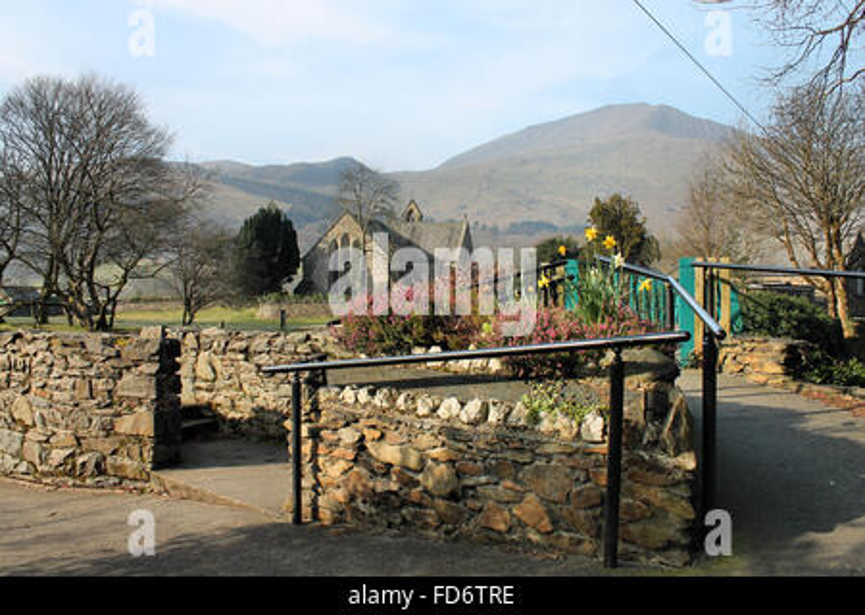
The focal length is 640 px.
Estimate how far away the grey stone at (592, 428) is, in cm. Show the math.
Edges: (593, 411), (593, 442)
Physical size ≈ 18.2 cm
Apparent size = 442 - 411 = 31 px
Depth = focal length · physical size / apparent size = 640 · 18.2 / 31 = 375.7 cm
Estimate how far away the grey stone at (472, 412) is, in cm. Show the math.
Edges: (460, 411), (488, 411)
Physical size ≈ 17.9 cm
Apparent size = 488 - 460 = 28 px
Depth = focal length · physical size / apparent size = 640 · 17.9 / 28 = 409.1 cm
